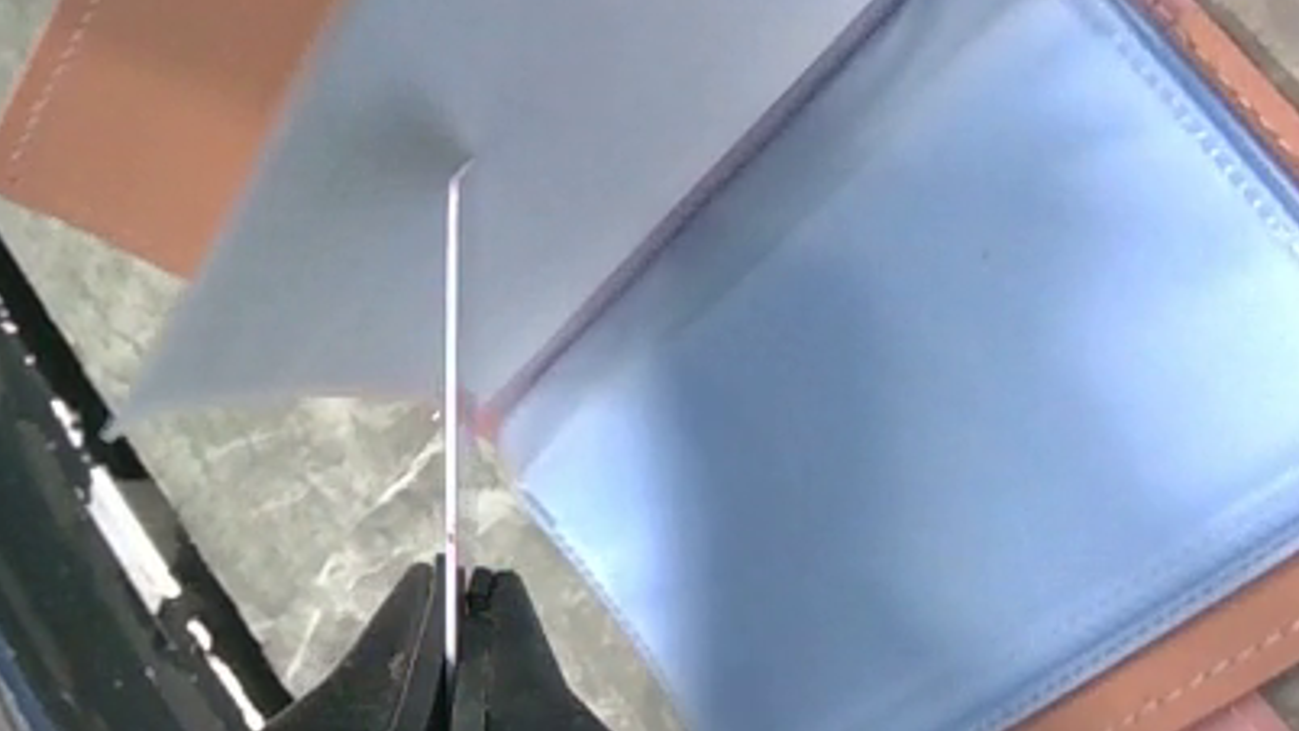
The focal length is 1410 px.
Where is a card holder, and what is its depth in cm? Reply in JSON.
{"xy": [1000, 376], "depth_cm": 15.4}
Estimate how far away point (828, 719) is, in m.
0.174
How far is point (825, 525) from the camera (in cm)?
17.0
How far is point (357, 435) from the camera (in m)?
0.228
